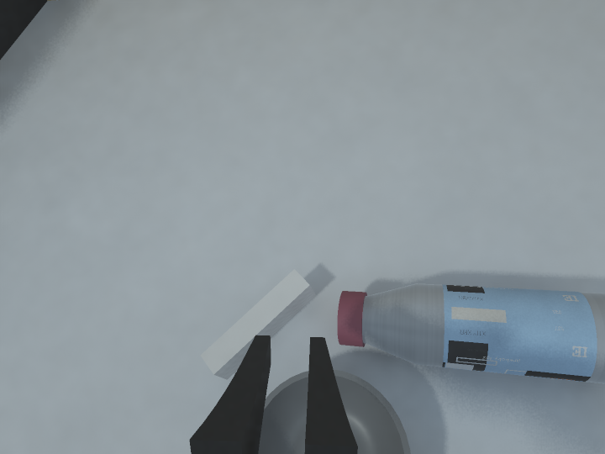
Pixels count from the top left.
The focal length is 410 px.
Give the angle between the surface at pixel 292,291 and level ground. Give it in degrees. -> 0
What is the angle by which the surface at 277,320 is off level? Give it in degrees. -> 89
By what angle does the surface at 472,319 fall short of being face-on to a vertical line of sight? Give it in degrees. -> 5
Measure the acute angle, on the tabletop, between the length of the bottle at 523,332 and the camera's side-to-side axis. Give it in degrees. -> 8
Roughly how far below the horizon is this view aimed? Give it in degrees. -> 59
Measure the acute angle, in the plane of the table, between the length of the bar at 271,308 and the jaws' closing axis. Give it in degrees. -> 43
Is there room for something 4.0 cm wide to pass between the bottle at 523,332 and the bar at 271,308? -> Nope.
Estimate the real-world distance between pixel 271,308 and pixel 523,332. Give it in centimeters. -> 13.3
